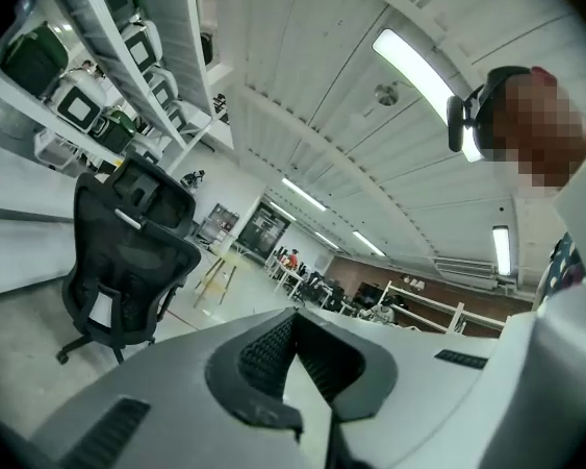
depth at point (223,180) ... 4.29 meters
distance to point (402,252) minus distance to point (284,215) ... -1.32 meters
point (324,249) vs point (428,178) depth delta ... 3.56 meters
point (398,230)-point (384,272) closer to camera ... point (398,230)
